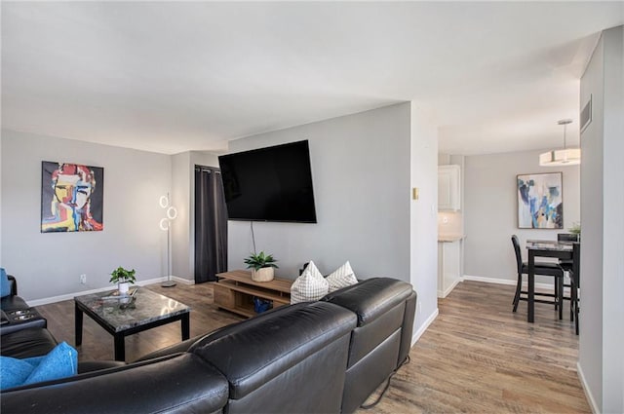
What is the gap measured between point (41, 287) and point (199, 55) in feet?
13.9

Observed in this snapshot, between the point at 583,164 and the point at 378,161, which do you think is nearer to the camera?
the point at 583,164

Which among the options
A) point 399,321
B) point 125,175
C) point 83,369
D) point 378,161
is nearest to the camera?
point 83,369

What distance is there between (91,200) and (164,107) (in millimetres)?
2528

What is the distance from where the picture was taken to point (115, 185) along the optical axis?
16.5ft

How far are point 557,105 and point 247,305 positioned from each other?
161 inches

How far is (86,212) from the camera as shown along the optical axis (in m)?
4.66

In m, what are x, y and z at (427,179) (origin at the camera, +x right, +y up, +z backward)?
(1.26, 0.30, -3.43)

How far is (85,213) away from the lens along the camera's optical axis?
466 centimetres

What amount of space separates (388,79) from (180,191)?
4.44m

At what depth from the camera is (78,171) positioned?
180 inches

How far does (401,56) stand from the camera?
215 centimetres

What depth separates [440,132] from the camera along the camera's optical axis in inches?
170

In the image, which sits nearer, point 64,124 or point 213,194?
point 64,124

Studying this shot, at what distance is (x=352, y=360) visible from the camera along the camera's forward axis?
1.67 meters

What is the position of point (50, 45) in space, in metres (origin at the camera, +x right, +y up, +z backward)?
(-1.64, 1.02, -1.97)

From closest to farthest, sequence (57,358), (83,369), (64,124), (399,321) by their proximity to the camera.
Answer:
(57,358), (83,369), (399,321), (64,124)

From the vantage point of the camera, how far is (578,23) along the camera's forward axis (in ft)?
5.80

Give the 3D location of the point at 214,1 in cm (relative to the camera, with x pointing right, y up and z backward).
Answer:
(-49, 103, -158)

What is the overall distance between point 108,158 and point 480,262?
21.9 ft

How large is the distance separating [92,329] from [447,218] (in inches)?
221

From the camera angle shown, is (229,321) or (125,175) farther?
(125,175)

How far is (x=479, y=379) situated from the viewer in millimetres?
2402
